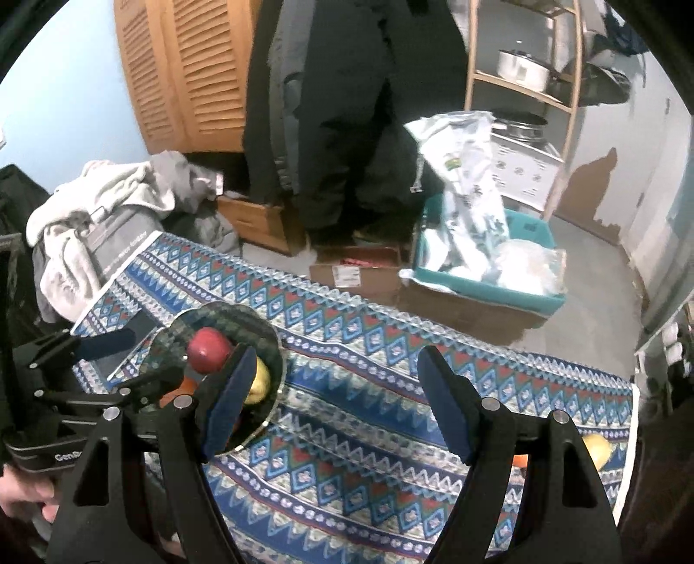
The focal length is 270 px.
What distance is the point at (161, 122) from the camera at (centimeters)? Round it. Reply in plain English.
The camera is 76 centimeters from the point at (161, 122).
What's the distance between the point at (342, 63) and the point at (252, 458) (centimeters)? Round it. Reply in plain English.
It comes to 65 centimeters.
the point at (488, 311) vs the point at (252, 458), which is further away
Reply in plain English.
I'd go with the point at (488, 311).
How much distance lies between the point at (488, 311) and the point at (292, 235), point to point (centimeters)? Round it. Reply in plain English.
My estimate is 70 centimeters.
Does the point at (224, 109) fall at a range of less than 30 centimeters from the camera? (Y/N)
N.
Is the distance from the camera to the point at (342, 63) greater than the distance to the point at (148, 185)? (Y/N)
N.
